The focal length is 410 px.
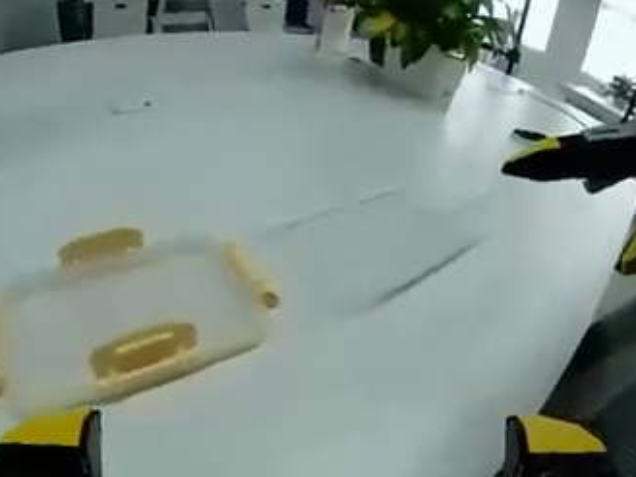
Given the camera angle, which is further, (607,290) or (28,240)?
(607,290)

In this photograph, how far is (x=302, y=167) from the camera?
45.8 cm

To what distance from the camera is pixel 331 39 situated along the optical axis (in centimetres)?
104.5

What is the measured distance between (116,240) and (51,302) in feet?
0.21

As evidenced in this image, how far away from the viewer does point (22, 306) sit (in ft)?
0.73

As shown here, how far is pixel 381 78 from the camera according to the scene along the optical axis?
0.94m

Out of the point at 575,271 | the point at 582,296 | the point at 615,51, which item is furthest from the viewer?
the point at 615,51

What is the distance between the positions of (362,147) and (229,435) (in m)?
0.43

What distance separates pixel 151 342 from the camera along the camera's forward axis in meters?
0.20

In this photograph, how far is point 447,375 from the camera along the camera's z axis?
0.26 meters

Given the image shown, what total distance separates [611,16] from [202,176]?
5.95 meters

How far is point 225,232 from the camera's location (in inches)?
13.20

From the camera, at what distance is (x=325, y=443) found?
0.20 meters

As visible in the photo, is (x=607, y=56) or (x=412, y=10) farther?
(x=607, y=56)

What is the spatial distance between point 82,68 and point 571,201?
917 millimetres

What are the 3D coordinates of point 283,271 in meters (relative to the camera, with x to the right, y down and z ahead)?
(-0.027, 0.025, 0.312)

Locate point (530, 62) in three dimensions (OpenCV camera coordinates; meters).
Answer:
(3.018, -2.453, 4.832)

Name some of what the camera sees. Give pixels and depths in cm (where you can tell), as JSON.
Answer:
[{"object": "white bench", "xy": [333, 389], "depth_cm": 23.5}, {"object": "clear lid", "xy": [124, 315]}]
